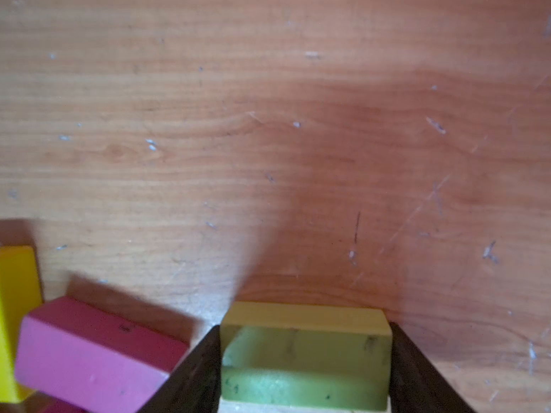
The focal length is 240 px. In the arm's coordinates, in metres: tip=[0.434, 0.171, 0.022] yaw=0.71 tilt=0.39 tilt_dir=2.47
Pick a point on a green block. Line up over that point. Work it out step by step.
Green block: at (303, 384)
Spot straight below the gripper: (307, 339)
Error right in the picture: about 0.000 m
Error up in the picture: about -0.006 m
Picture right, in the arm's axes = (cos(yaw), sin(yaw)) = (cos(0.71), sin(0.71)) = (0.758, 0.652)
Picture up, in the arm's axes = (-sin(yaw), cos(yaw)) = (-0.652, 0.758)
Move = error right * picture right + error up * picture up = 0.000 * (0.758, 0.652) + (-0.006) * (-0.652, 0.758) = (0.004, -0.005) m
Target = tip + move = (0.434, 0.171) + (0.004, -0.005) = (0.438, 0.166) m
Length of the move = sqrt(0.004^2 + (-0.005)^2) = 0.006 m
Already lined up (within 0.02 m)? 0.006 < 0.02, so yes
